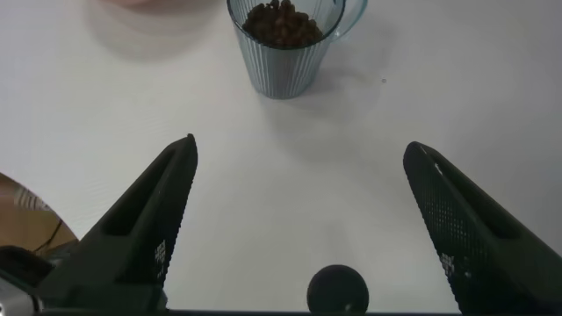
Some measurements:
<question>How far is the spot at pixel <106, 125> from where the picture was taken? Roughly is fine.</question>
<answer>12 inches</answer>
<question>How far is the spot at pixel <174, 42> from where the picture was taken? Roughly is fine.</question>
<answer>13 inches</answer>
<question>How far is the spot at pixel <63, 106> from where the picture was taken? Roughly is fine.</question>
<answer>12 inches</answer>
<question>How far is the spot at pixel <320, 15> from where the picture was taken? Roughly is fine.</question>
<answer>11 inches</answer>
